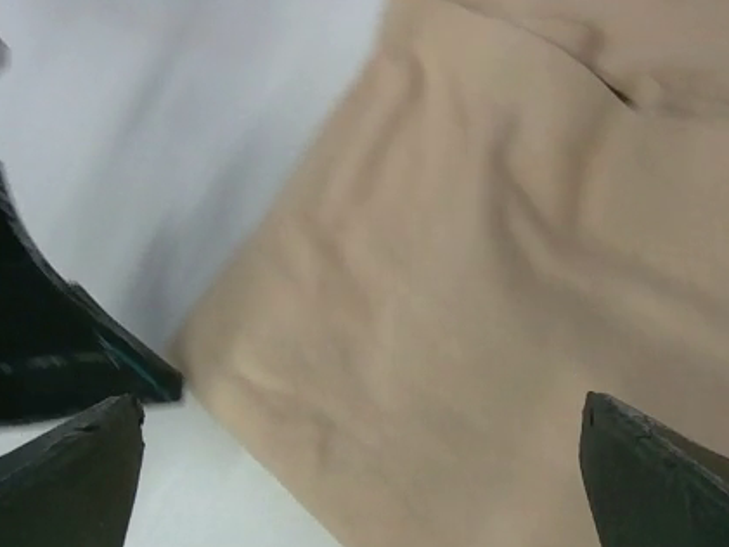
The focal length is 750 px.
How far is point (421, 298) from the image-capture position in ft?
1.00

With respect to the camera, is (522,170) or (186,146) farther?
(186,146)

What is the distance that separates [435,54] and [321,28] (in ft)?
0.26

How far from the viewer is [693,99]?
0.893ft

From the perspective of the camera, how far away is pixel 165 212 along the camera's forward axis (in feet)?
1.37

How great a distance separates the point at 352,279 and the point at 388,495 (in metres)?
0.10

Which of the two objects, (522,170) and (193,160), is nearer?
(522,170)

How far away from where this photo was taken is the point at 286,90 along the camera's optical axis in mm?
395

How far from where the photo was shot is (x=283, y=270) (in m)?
0.34

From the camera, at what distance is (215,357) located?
1.088ft

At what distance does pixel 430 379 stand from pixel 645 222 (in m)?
0.10

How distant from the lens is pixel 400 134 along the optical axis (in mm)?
341

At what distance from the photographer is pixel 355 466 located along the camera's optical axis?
11.38 inches

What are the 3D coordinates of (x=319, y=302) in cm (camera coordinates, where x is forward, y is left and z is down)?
(32.7, 2.0, 1.3)

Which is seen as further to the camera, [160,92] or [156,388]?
[160,92]

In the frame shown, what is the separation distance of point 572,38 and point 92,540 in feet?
0.88

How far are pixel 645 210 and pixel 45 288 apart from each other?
0.23 meters

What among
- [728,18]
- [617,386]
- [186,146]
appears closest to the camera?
[617,386]

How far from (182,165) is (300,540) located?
0.22 metres

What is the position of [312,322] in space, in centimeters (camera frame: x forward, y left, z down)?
(32.3, 2.2, 2.2)

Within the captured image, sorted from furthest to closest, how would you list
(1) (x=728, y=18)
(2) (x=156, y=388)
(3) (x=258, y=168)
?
1. (3) (x=258, y=168)
2. (2) (x=156, y=388)
3. (1) (x=728, y=18)

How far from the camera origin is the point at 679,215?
0.854 ft

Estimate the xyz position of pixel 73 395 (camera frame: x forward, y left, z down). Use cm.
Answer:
(29.8, 11.7, 4.9)
